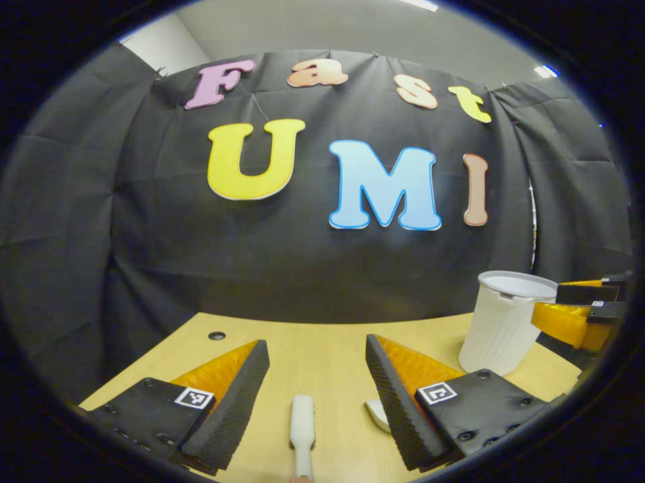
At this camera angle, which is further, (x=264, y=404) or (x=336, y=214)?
(x=336, y=214)

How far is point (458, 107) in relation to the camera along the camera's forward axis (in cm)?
50.5

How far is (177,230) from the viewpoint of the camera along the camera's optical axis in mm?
542

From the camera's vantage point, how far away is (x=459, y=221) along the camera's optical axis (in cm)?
56.7

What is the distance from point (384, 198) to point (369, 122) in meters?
0.253

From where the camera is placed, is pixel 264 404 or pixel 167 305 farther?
pixel 167 305

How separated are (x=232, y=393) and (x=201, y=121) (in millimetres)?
741

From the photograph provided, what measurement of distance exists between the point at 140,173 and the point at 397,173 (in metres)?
0.786

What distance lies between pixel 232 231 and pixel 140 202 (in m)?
0.351

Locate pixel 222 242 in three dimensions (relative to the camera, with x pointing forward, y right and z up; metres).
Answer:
(0.558, -0.279, -0.002)

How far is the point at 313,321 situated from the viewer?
0.610 metres

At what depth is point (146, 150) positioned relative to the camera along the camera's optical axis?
475mm

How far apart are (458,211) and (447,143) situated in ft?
0.793

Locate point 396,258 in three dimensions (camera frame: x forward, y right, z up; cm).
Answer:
(58.0, 20.7, -5.3)

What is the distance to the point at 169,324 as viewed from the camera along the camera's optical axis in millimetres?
571

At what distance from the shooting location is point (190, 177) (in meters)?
0.525

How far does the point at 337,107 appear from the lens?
49.6cm

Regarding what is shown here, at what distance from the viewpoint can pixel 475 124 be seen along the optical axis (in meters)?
0.512

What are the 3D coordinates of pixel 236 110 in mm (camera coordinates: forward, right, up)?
(502, -253, 453)

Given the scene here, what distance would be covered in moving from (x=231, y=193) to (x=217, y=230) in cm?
12.6
